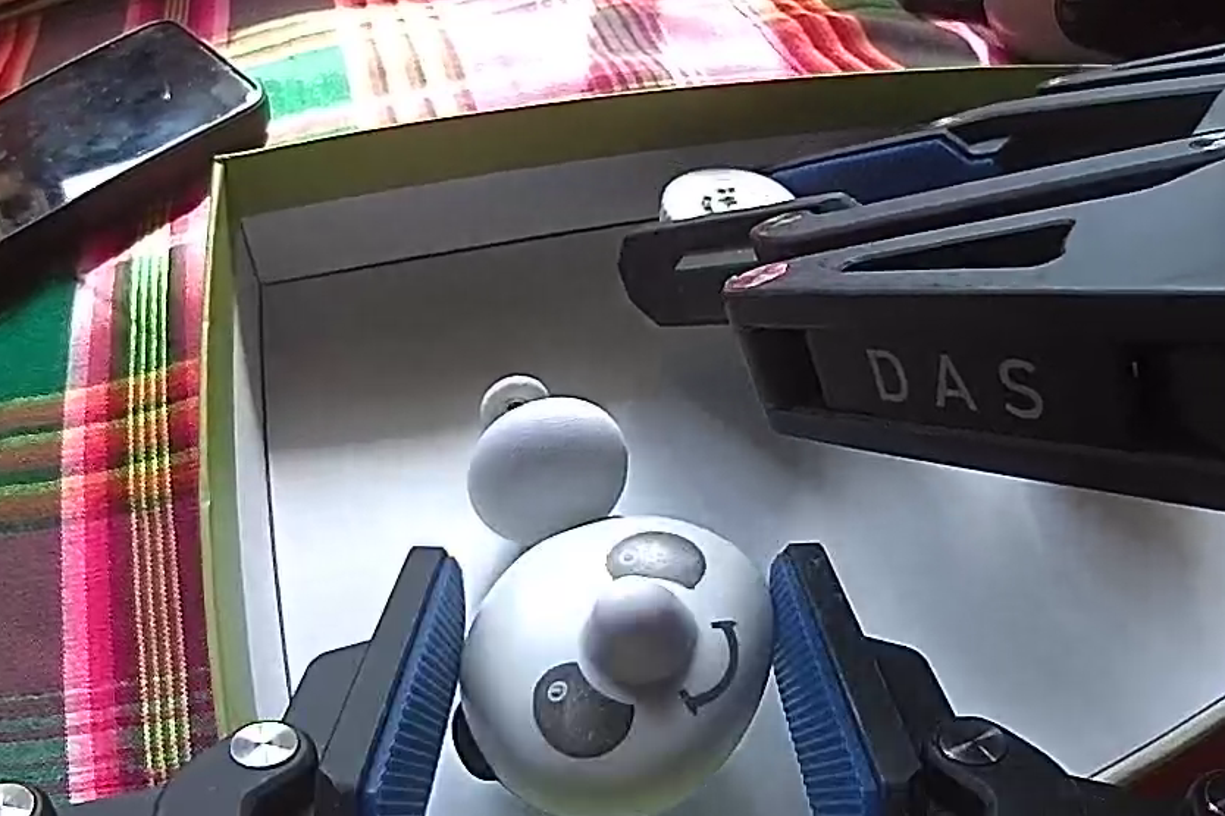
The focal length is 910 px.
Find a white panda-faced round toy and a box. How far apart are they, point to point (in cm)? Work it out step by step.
White panda-faced round toy: pixel (616, 658), depth ≈ 10.0 cm
Box: pixel (404, 266), depth ≈ 18.7 cm
Difference in the image plane ≈ 6.8 cm
Depth difference = 18.7 − 10.0 = 8.7 cm
Straight-line distance = √(difference in the image plane² + depth difference²) = √(6.8² + 8.7²) = 11.0 cm
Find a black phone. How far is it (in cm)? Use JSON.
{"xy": [135, 113], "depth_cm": 21.0}
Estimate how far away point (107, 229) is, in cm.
19.5
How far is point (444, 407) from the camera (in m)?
0.165
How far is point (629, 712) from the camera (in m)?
0.100
